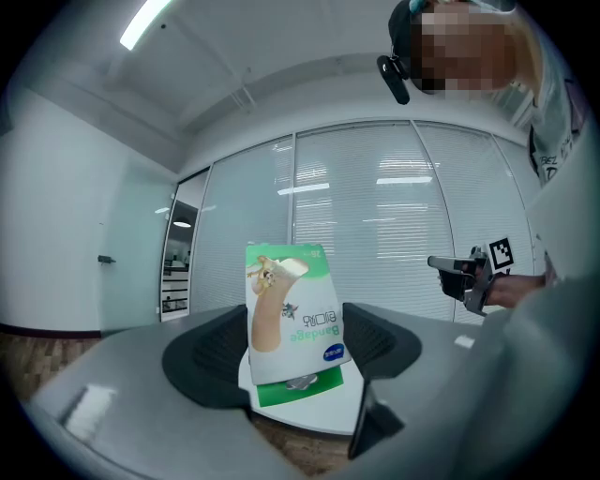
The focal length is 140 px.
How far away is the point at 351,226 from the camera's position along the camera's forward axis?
880 mm

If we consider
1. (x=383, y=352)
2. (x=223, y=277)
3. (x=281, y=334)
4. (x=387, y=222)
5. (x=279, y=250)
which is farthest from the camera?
(x=223, y=277)

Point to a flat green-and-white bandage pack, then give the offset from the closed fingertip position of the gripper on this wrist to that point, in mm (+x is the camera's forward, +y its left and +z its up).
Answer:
(291, 308), offset (-20, 12, 5)

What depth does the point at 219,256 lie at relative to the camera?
46.59 inches

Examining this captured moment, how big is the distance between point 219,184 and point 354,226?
1464mm

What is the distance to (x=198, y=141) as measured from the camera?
1994 mm

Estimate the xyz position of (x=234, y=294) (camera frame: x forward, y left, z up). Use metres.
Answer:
(1.044, 0.504, -0.467)

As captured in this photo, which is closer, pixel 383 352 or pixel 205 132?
pixel 383 352

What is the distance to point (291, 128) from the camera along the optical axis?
1.233m

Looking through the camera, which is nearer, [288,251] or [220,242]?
[288,251]

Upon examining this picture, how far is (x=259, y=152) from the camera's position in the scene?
1.328 meters

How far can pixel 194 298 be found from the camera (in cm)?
119.6

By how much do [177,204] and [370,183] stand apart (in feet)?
8.924

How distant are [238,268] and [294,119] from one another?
5.257ft

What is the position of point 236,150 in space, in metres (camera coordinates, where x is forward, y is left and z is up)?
(1.432, 0.708, 1.027)

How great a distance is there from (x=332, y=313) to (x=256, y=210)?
1154 mm

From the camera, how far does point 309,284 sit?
10.0 centimetres

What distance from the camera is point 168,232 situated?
173.8 cm
